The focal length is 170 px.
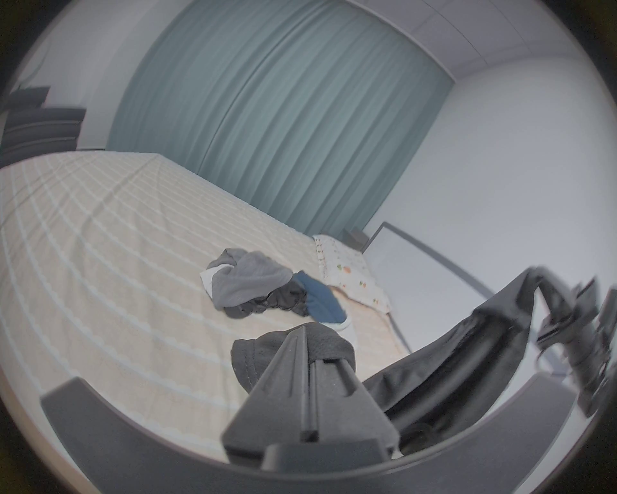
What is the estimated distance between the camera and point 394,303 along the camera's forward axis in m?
0.855

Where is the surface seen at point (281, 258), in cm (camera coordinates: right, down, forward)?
(-11.8, 5.4, 76.7)

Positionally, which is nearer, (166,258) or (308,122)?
(166,258)

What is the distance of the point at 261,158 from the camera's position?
1359 mm

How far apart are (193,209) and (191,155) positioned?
1.104 m

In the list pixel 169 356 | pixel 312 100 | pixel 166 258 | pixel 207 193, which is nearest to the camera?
pixel 169 356

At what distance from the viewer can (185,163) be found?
1.296 m

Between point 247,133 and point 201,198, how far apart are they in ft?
2.851

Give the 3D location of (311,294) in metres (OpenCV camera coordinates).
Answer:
(0.014, 0.152, 0.522)

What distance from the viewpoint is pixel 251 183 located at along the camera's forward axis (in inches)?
56.68

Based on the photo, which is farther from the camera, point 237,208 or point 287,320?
point 237,208

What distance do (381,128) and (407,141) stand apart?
1.055 ft

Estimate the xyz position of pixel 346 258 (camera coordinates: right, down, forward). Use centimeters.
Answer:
(25.5, 7.5, 106.0)

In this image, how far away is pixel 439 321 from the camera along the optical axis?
574mm

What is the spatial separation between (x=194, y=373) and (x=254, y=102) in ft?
5.862

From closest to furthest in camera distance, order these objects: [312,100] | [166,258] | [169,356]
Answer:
[169,356]
[166,258]
[312,100]

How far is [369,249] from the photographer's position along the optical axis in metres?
1.349

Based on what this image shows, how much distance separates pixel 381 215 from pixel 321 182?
2.132 feet

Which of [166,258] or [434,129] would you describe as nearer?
[166,258]

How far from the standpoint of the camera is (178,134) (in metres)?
1.175

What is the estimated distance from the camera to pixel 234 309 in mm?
360

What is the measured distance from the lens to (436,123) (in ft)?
3.926

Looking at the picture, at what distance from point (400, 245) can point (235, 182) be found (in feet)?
4.863
